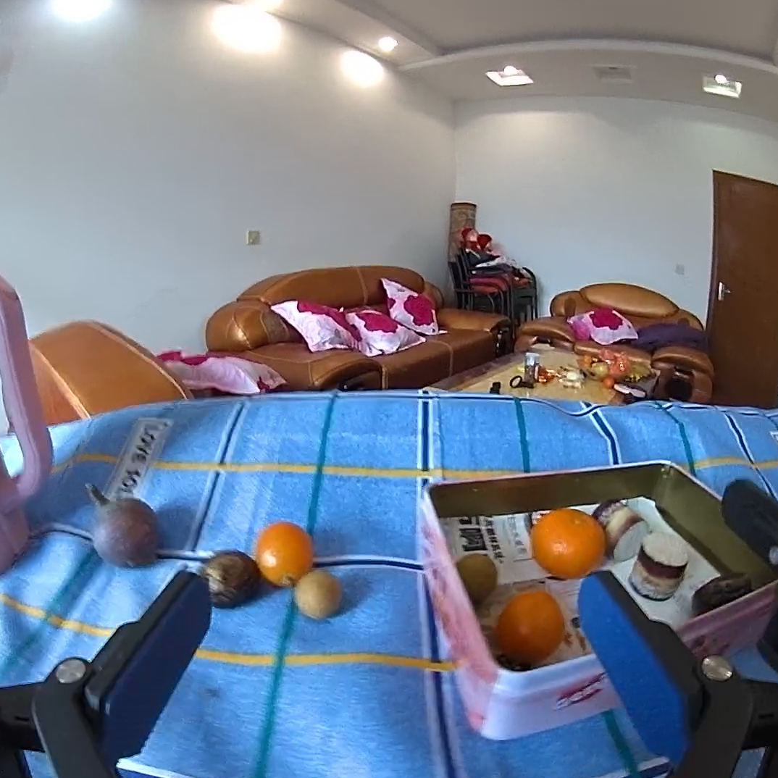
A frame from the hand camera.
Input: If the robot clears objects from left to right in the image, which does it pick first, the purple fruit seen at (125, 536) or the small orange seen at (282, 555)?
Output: The purple fruit
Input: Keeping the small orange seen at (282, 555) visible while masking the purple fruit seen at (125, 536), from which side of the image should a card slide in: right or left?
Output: Left
